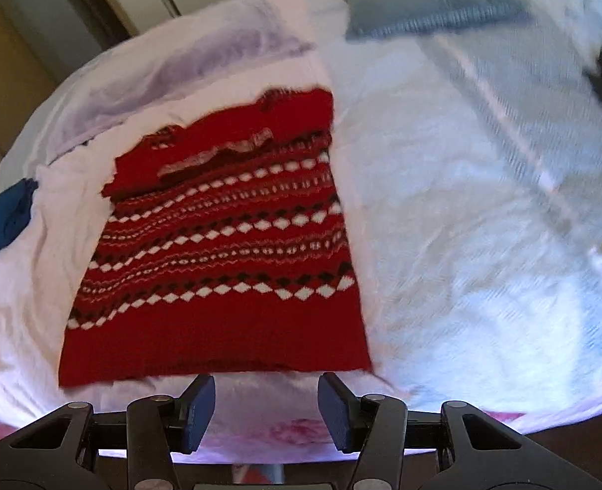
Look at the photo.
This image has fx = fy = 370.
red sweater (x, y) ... [224, 256]
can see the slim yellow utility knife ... No
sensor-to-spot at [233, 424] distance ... 14.7 inches
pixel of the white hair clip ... No white hair clip in view
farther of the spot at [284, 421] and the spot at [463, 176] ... The spot at [463, 176]
